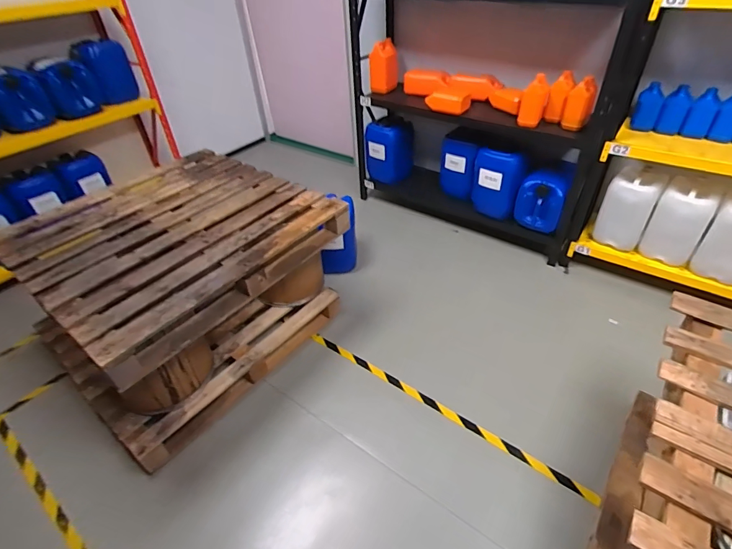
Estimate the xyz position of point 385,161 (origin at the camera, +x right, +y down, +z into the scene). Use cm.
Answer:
(14.3, -81.9, 285.0)

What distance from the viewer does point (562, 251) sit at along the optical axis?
2.362m

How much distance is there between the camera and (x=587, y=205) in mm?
2166

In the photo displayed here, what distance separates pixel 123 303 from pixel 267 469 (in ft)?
2.817

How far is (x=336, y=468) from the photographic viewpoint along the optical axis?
1.606m

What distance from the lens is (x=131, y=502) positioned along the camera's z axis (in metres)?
1.563

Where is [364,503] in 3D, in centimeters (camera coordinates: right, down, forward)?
(-0.5, 85.4, 152.2)

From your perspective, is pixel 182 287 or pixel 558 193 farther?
pixel 558 193

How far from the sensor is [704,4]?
146.0cm

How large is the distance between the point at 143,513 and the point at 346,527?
0.769 meters

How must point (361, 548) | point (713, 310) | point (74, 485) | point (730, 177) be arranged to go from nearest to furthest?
point (713, 310)
point (361, 548)
point (74, 485)
point (730, 177)

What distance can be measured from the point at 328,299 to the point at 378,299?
1.574 ft

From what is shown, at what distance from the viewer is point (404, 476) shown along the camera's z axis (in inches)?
61.76

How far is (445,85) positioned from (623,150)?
3.598ft

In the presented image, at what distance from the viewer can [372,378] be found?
5.968 ft

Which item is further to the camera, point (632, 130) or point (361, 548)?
point (632, 130)

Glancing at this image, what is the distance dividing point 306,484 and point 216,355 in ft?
2.229

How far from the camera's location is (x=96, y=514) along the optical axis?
5.037 ft

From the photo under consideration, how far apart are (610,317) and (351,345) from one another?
1.387 meters

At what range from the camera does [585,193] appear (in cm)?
212.4

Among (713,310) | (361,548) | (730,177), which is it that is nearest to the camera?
(713,310)

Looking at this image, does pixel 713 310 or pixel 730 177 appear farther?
pixel 730 177

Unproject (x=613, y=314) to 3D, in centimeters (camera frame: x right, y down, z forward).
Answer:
(129.9, 20.5, 207.9)
